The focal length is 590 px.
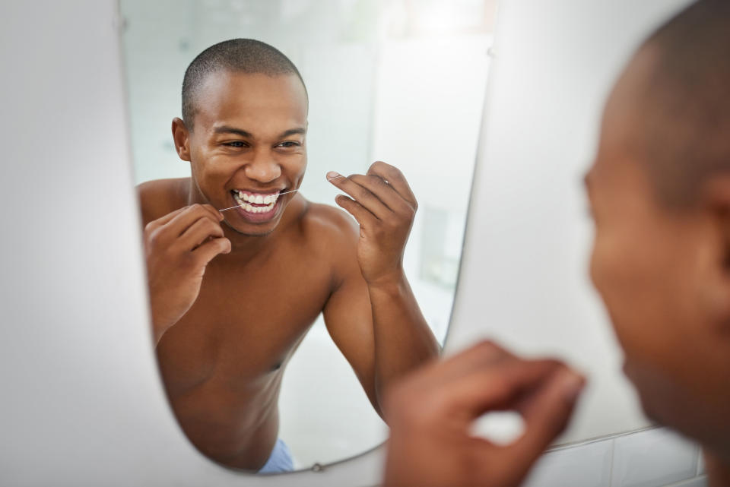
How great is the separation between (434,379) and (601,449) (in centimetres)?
93

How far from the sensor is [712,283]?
328 mm

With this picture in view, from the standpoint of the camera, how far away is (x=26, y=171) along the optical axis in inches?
24.5

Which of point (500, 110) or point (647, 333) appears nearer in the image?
point (647, 333)

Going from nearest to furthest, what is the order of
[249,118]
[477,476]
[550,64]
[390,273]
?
[477,476]
[249,118]
[390,273]
[550,64]

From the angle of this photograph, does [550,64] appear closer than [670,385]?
No

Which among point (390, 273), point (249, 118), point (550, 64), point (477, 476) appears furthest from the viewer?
point (550, 64)

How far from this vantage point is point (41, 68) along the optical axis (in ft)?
2.00

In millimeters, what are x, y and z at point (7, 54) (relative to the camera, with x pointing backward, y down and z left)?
(-594, -192, 363)

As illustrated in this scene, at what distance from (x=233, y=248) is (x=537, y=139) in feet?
1.79

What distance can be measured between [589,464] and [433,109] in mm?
752

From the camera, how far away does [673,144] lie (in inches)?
13.8

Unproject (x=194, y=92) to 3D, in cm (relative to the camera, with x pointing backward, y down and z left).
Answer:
(-64, -16, 19)

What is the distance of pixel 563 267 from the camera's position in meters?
1.04

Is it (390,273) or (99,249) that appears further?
(390,273)

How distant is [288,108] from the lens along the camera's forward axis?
2.21ft

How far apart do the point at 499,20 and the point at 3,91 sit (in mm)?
669

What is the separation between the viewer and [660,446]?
1189mm

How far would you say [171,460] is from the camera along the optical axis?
2.46ft

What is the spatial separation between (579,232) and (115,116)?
77 cm

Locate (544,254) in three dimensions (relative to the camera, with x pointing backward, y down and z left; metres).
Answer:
(-1.01, 0.02, -0.31)

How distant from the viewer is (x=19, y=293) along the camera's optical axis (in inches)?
25.5

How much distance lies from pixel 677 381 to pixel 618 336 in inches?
2.0
